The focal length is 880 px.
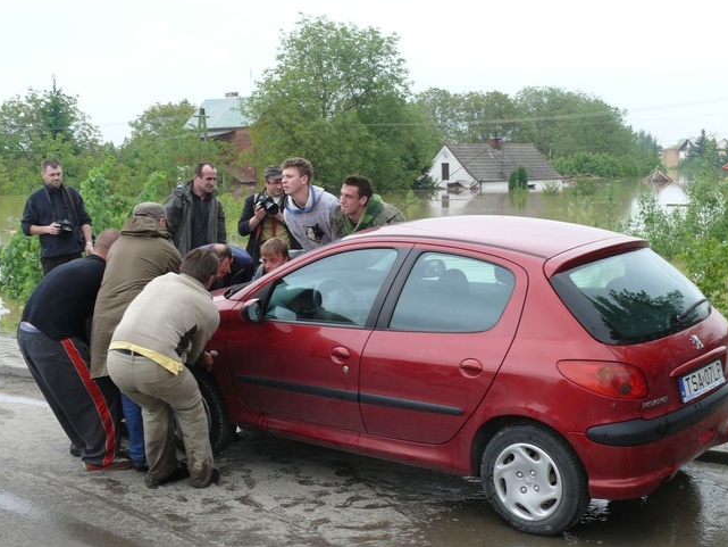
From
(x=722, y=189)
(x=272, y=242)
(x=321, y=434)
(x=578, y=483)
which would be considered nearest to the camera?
(x=578, y=483)

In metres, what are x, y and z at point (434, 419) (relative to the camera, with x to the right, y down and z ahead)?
(0.39, 0.81, 4.89)

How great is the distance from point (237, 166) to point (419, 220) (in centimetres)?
5583

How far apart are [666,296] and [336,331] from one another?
1.90 m

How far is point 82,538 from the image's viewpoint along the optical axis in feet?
16.0

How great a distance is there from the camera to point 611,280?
15.5ft

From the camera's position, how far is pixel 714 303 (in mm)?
7841

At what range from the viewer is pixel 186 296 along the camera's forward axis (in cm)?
531

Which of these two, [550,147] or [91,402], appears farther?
[550,147]

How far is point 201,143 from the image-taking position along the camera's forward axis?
4396 centimetres

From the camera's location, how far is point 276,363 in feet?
18.5

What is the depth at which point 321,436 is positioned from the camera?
5474 millimetres

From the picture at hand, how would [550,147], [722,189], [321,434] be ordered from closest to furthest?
[321,434]
[722,189]
[550,147]

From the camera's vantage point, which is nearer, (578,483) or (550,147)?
(578,483)

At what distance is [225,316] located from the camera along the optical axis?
5950mm

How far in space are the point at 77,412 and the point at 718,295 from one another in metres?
5.50

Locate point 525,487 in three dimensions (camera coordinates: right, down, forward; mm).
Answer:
(853, 1130, 4652)

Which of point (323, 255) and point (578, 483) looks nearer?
point (578, 483)

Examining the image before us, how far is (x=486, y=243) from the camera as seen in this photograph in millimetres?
4953

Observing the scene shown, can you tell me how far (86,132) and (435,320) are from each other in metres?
67.2

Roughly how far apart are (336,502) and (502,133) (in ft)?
242

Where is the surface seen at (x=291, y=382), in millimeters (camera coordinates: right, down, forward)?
(-457, 685, 5545)

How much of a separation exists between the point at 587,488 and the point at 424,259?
1.56 meters
